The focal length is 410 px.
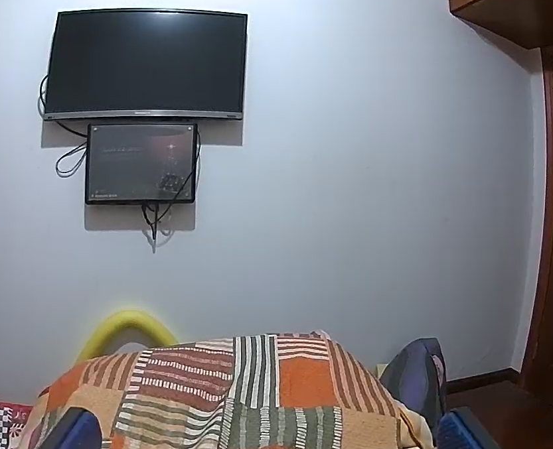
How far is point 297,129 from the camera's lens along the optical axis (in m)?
1.60

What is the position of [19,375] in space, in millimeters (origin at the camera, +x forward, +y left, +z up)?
(1311, 1033, -558)

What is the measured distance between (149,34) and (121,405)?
1.27m

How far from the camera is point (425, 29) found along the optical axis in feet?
5.75

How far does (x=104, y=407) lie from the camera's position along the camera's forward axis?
0.60 meters

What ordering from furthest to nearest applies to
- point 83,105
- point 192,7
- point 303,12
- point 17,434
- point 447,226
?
point 447,226 → point 303,12 → point 192,7 → point 83,105 → point 17,434

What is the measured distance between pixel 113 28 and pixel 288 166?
0.87 meters

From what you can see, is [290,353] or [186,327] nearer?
[290,353]

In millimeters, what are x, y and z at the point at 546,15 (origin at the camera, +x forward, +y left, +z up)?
(1493, -1303, 1103)

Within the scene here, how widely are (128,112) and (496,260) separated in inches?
74.42

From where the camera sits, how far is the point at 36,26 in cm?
127.0

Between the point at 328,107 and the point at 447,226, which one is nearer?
the point at 328,107

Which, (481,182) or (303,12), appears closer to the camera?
(303,12)

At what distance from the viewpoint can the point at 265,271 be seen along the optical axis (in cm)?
159.3

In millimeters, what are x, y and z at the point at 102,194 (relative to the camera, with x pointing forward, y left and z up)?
(1325, 597, 120)

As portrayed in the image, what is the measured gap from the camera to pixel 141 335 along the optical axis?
1439mm

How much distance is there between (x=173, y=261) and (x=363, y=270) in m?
0.79

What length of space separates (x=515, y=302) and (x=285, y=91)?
1715 millimetres

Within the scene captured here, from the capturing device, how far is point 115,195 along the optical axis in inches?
52.67

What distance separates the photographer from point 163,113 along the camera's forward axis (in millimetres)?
1376

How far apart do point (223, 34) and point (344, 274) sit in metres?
1.09

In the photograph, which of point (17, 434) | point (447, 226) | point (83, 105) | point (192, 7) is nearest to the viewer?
point (17, 434)

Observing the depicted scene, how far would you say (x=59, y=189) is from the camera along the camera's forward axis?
1.35 meters
